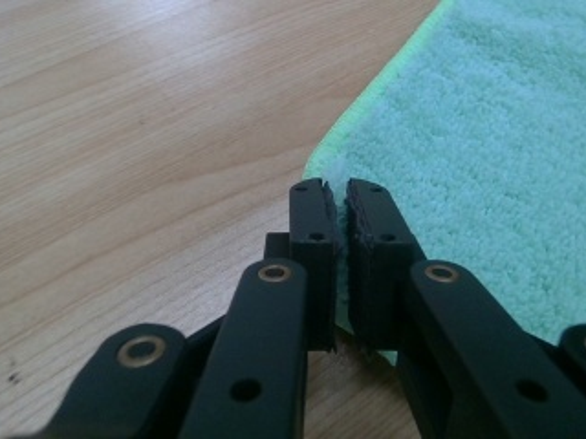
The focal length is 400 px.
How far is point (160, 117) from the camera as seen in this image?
0.437 feet

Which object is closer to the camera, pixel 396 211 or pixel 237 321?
pixel 237 321

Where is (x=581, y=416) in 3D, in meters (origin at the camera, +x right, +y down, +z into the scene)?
(0.034, 0.023, 0.045)

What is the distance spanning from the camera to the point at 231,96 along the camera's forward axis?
0.137 m

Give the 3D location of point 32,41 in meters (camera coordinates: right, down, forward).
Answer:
(-0.095, -0.065, 0.148)

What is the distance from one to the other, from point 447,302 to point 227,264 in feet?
0.211

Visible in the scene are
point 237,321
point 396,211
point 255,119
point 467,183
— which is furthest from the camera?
point 255,119

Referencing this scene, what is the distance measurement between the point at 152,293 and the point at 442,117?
100 mm

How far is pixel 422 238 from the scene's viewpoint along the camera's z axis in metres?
0.101

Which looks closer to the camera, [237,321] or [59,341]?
[237,321]

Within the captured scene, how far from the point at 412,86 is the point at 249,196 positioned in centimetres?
6.5

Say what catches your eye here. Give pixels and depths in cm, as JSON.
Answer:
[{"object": "cloth", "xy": [546, 154], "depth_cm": 11.5}]

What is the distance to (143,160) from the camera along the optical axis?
0.126 m

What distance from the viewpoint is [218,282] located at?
110mm

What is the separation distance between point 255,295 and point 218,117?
0.082 metres

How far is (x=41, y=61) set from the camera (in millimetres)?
144

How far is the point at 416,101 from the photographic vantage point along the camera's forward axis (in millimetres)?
126

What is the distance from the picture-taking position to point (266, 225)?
0.117 metres
